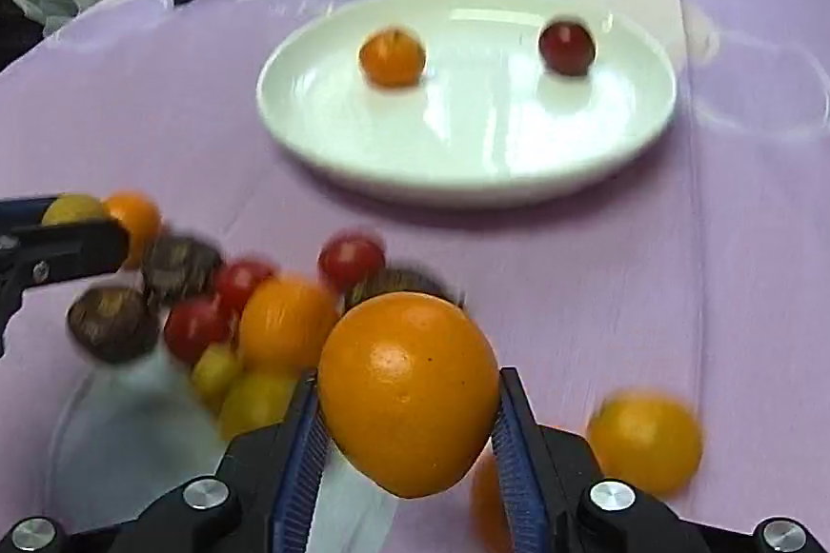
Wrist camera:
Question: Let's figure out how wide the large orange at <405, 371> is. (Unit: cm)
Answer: Close to 3.5 centimetres.

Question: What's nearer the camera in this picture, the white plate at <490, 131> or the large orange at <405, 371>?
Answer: The large orange is closer to the camera.

